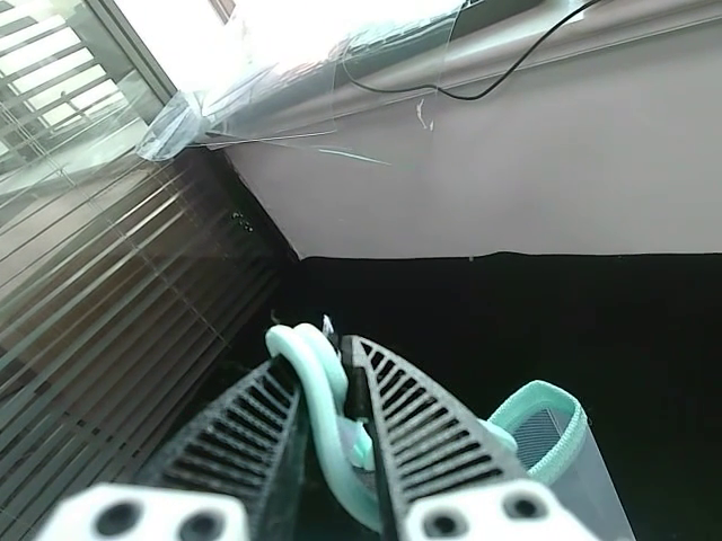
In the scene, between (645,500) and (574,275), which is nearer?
(645,500)

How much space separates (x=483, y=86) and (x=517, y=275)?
24.5 cm

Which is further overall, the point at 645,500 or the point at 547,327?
the point at 547,327

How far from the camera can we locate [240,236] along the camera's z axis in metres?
0.83

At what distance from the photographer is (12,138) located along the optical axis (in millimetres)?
597

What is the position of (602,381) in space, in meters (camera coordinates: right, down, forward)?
(0.205, 0.099, 0.457)

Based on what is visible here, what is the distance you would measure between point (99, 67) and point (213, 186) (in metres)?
0.21

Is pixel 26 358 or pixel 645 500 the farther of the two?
pixel 26 358

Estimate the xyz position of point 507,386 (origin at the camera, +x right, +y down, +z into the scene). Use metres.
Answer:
(0.131, 0.113, 0.502)

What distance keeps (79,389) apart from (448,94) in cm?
57.0

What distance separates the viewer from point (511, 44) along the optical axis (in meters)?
0.40

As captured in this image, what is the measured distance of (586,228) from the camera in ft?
1.77

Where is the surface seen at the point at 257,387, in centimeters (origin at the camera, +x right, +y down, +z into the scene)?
(-2.5, 2.5, 10.9)

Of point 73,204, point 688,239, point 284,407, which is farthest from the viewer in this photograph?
point 73,204

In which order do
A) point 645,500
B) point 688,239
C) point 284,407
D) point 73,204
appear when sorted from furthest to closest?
1. point 73,204
2. point 688,239
3. point 645,500
4. point 284,407

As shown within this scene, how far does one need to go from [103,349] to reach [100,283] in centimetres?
8.7

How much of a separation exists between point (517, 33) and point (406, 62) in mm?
108

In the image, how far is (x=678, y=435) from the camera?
1.294 ft

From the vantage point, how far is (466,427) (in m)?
0.10

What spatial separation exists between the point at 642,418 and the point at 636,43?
29.3 centimetres

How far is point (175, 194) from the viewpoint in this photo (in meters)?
0.75

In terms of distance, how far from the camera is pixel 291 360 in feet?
0.39

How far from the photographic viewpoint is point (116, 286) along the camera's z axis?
68.5cm
